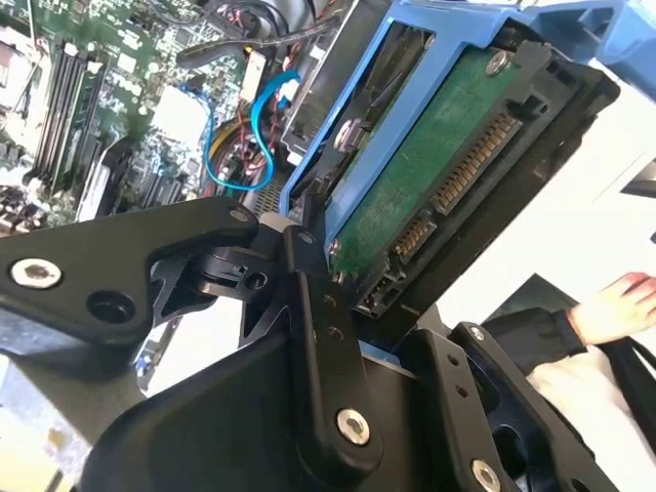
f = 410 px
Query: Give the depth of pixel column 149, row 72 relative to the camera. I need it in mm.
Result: 368 millimeters.
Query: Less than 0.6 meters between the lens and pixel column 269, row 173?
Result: Yep.
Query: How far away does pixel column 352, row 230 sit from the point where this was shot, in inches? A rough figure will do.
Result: 5 inches.
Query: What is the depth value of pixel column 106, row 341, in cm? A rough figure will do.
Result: 6 centimeters.
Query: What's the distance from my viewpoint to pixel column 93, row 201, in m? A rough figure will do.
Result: 0.36 meters.
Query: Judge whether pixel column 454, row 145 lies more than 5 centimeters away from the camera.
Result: Yep.
